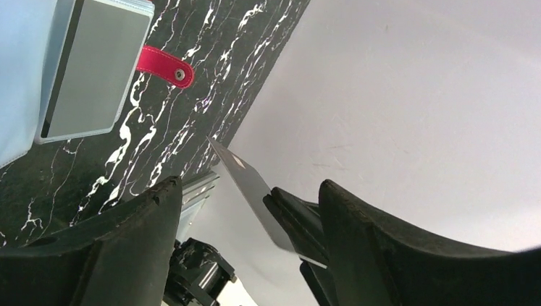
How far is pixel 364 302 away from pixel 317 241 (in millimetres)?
95

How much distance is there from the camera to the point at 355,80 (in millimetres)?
631

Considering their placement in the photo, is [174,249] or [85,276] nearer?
[85,276]

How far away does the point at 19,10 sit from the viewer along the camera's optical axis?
119mm

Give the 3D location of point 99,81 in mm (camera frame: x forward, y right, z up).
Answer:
(188, -107, 45)

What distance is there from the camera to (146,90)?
0.281 meters

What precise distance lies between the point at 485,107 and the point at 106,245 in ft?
2.256

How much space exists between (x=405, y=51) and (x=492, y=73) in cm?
15.6

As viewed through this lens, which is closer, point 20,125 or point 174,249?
point 20,125

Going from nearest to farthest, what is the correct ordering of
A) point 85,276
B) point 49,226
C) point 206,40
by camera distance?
point 85,276 < point 49,226 < point 206,40

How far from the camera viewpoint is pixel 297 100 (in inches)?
25.92

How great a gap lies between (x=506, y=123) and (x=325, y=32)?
0.375m

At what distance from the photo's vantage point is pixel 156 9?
0.232m

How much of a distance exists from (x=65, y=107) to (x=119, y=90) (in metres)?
0.040

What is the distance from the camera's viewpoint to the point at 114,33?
177 mm

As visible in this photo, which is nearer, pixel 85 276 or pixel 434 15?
pixel 85 276

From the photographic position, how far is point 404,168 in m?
0.634

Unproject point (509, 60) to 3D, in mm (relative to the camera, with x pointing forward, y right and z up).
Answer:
(576, 428, 166)

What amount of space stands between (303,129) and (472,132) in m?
0.315

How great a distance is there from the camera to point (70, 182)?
255mm

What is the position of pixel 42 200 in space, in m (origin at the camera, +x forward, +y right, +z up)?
(0.236, -0.180, -0.037)

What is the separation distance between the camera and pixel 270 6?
436 mm

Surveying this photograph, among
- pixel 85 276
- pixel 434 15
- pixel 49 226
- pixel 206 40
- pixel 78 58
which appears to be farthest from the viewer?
pixel 434 15
